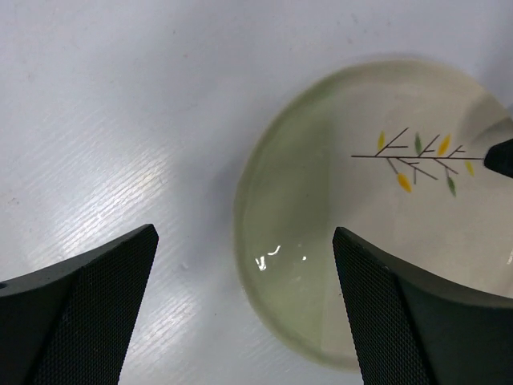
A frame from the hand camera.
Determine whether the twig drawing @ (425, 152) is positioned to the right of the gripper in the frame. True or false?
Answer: True
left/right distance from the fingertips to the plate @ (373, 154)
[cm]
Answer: 8.2 centimetres right to line up with the plate @ (373, 154).
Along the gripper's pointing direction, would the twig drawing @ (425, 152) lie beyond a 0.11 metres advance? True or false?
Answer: False
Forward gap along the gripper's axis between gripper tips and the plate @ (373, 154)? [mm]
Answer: Roughly 70 millimetres.
